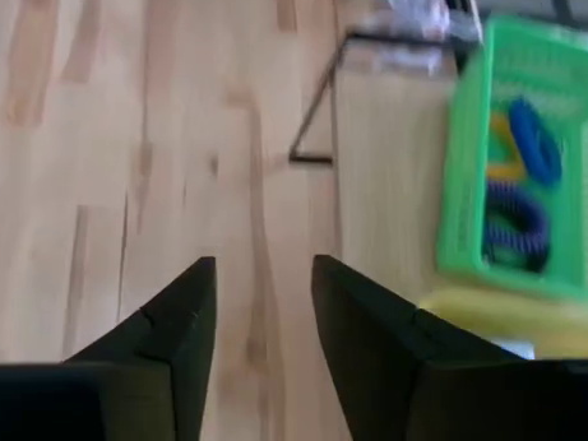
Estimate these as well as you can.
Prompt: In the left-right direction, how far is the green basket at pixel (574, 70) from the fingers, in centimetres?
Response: 19.4 right

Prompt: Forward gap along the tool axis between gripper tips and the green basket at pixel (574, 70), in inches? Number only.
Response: 6.5

